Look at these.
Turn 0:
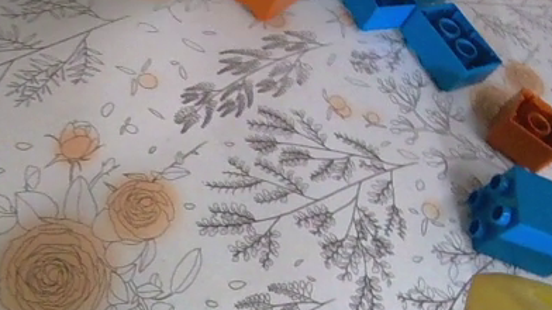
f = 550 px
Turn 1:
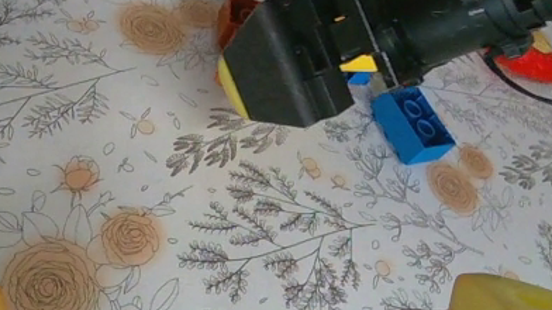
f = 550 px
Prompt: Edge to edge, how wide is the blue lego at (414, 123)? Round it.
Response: 5 cm.

